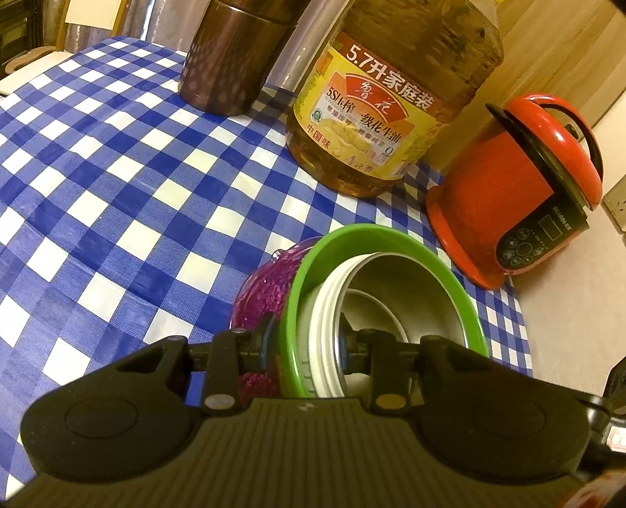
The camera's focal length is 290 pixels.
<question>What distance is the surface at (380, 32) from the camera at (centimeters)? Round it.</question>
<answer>About 21 cm</answer>
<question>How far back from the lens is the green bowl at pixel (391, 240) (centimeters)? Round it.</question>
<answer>About 18 cm</answer>
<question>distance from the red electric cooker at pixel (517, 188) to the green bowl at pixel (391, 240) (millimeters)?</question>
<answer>About 232 mm</answer>
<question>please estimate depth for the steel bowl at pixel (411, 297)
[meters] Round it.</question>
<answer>About 0.19 m</answer>
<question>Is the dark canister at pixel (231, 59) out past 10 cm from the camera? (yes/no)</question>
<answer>Yes</answer>
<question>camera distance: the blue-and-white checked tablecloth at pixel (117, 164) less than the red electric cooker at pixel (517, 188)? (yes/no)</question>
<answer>Yes</answer>
